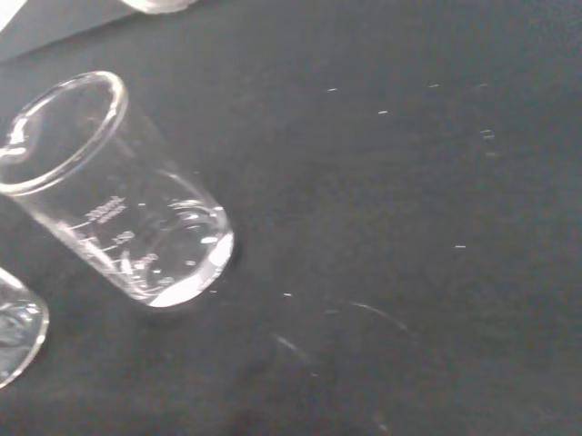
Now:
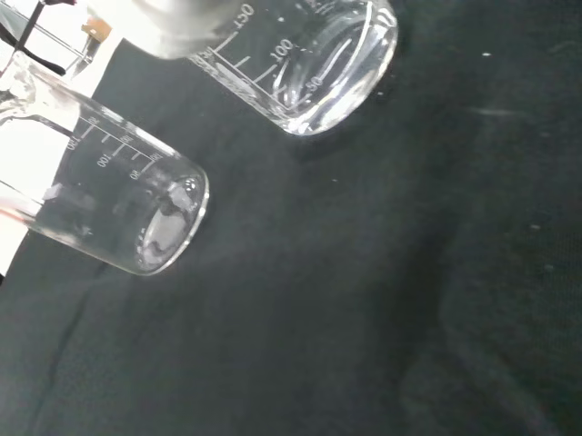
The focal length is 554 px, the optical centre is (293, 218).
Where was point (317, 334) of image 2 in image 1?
out of view
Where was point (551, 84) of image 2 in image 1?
[322, 337]
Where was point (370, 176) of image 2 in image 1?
[197, 363]
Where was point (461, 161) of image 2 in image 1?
[262, 375]
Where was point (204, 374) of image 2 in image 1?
out of view
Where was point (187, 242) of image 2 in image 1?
[18, 370]
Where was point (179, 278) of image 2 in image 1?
[7, 406]
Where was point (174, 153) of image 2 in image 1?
[19, 284]
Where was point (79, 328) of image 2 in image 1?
out of view
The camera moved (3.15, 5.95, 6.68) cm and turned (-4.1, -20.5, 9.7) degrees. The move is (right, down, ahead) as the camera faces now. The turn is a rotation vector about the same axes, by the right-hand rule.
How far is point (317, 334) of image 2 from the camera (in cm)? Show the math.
In image 1: out of view, so can't triangulate
Estimated depth ≈ 16.7 cm
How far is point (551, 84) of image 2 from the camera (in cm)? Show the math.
In image 1: (322, 337)
Lens distortion: small
Without the rotation = (322, 337) rotated by (4.1, 20.5, -9.7) degrees = (550, 280)
Parallax in y = 280 - 84 = 196 px
Pixels from centre = 280 - 218 = 62 px
Depth = (focal length · move down - pixels from centre · move ahead) / parallax = (554 · 5.95 - 62 · 6.68) / 196 = (3296.3 - 414.16) / 196 = 2882.14 / 196 = 14.7 cm
